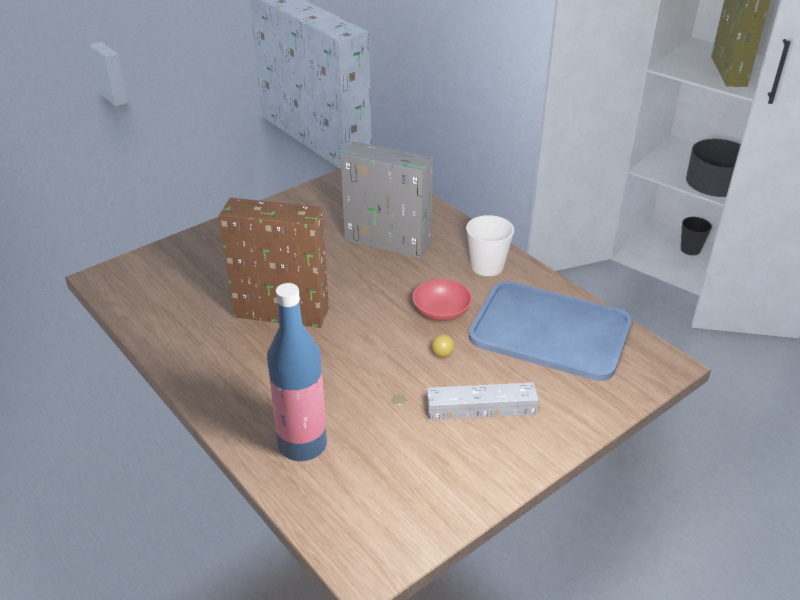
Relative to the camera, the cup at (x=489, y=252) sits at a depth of 1.65m.
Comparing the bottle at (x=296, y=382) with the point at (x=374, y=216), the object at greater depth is the point at (x=374, y=216).
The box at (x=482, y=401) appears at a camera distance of 1.39m.
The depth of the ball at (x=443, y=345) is 1.49m.
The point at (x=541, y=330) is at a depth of 1.57m.
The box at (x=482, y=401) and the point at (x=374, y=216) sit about 0.50m from each other.
